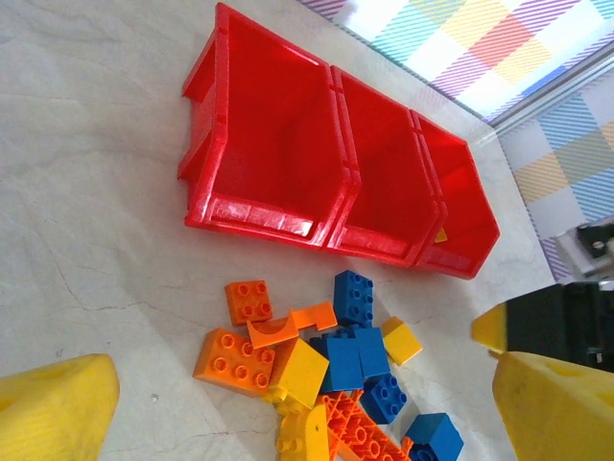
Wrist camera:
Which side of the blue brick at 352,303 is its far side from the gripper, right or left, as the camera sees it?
right
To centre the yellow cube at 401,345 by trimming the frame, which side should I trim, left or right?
left
